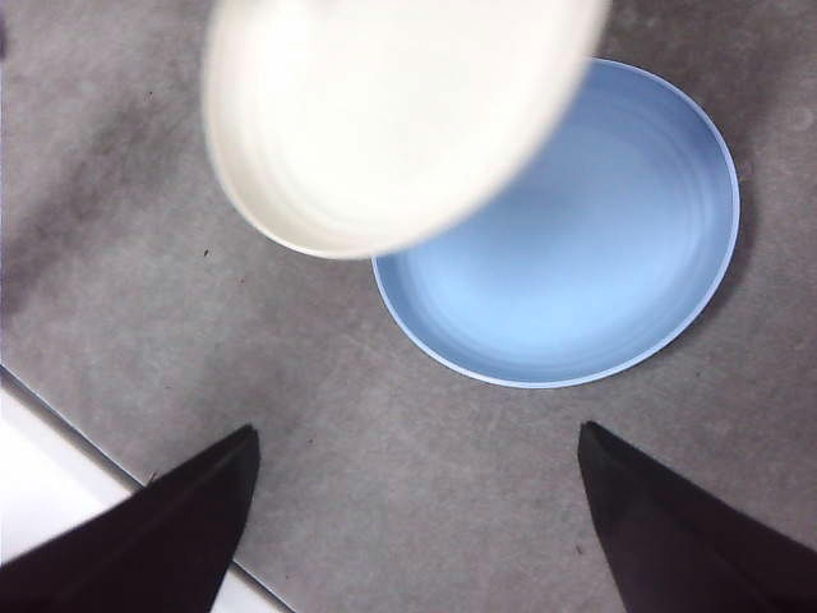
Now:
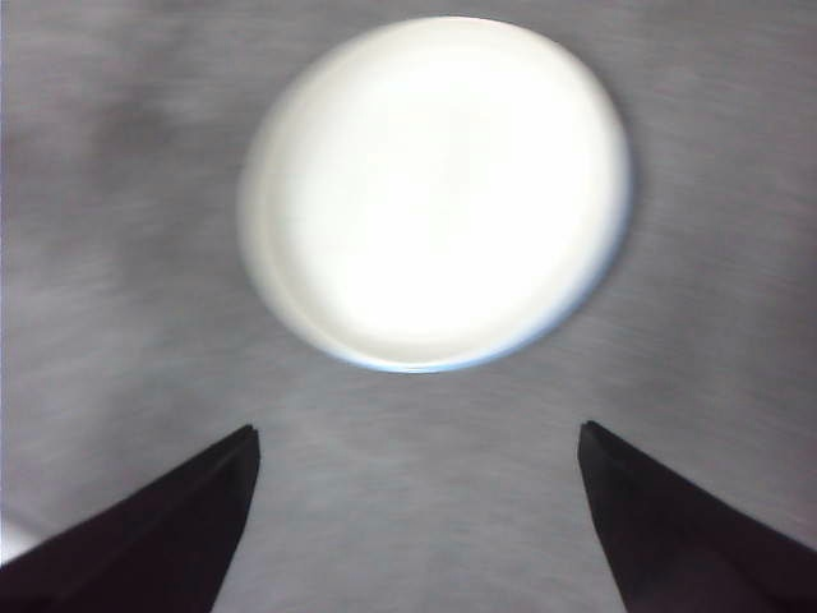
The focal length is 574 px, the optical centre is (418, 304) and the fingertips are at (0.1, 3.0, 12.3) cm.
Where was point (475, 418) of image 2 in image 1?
[556, 441]
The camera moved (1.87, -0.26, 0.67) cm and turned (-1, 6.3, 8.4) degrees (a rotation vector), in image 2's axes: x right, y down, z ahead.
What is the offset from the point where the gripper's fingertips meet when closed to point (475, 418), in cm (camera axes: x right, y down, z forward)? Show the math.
Same point in image 1: (556, 441)
Lens distortion: small
Corrected for the turn = (556, 441) rotated by (1, -6.3, -8.4) degrees = (508, 411)
Shift in x = 508 - 475 = 33 px
Pixels from centre = 508 - 418 = 90 px
Depth = (focal length * move right - pixels from centre * move ahead) / shift = (574 * 1.87 - 90 * 0.67) / 33 = (1073.38 - 60.3) / 33 = 1013.08 / 33 = 30.7 cm
Right of the camera = (x - centre x) * depth / focal length = (475 - 418) * 30.7 / 574 = 3.0 cm
Down from the camera = (y - centre y) * depth / focal length = (418 - 304) * 30.7 / 574 = 6.1 cm
Offset = (right, down, depth) - fingertips = (3.0, 6.1, 30.7) - (0.1, 3.0, 12.3) = (2.9, 3.1, 18.4) cm
If I closed now, would that point be between the fingertips? no
